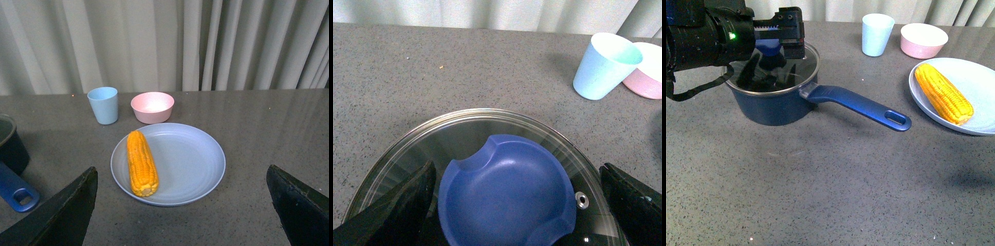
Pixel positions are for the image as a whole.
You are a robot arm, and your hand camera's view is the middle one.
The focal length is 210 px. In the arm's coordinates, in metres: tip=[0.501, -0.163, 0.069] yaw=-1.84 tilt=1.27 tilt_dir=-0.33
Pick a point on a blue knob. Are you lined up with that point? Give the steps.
Blue knob: pixel (505, 191)
Where the gripper would land, going straight down: (515, 169)
Error right in the image: about -0.005 m
Error up in the image: about -0.012 m
Image right, in the arm's axes = (cos(yaw), sin(yaw)) = (cos(-1.84), sin(-1.84)) = (-0.266, -0.964)
Image up, in the arm's axes = (-sin(yaw), cos(yaw)) = (0.964, -0.266)
Move = error right * image right + error up * image up = -0.005 * (-0.266, -0.964) + (-0.012) * (0.964, -0.266) = (-0.010, 0.008) m
Goal = tip + move = (0.501, -0.163) + (-0.010, 0.008) = (0.491, -0.155) m
Distance to move = sqrt((-0.010)^2 + 0.008^2) = 0.013 m
Lined up (within 0.02 m)? 0.013 < 0.02, so yes
